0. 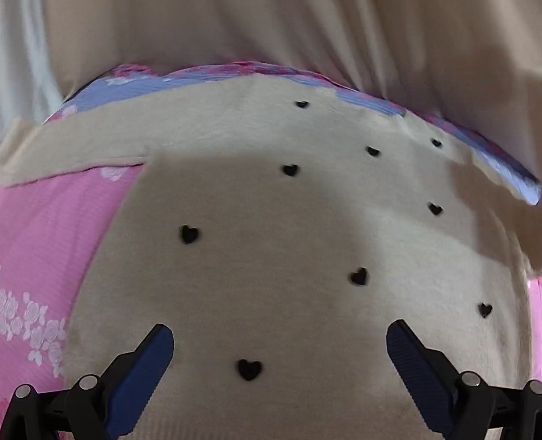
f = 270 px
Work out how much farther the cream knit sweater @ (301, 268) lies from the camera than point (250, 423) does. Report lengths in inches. 3.1 in
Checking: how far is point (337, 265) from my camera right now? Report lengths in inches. 9.5 in
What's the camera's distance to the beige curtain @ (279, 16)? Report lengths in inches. 15.3 in
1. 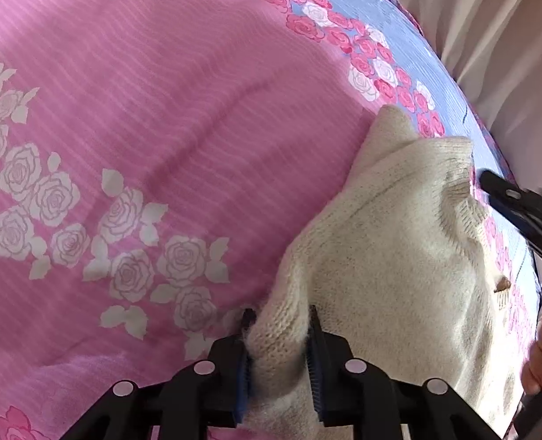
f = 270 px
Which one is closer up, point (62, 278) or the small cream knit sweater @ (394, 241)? point (62, 278)
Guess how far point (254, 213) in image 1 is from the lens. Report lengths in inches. 5.3 in
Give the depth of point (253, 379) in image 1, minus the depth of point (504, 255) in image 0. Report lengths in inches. -6.7 in
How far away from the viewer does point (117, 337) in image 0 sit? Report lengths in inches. 7.2 in
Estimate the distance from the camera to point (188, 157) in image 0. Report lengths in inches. 11.7 in
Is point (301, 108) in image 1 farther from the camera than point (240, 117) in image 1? yes
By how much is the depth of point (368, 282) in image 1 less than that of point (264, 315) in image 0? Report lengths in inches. 2.7 in
